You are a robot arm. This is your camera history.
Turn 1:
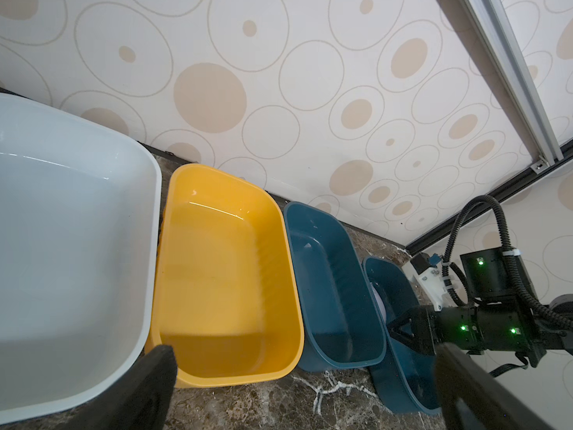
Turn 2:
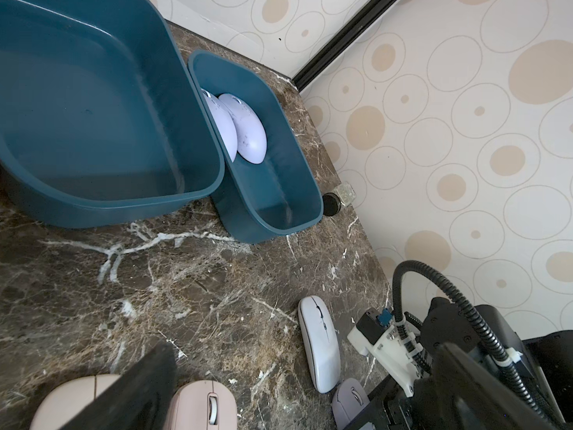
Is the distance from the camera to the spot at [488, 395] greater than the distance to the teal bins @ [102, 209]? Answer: No
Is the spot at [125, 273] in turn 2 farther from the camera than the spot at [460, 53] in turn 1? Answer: No
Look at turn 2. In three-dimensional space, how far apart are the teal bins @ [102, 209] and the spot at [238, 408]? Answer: ~209 millimetres
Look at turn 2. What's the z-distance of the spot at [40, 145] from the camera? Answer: ~227 millimetres
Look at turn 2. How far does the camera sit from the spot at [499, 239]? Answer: ~534 millimetres
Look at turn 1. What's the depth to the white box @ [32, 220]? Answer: ~267 millimetres
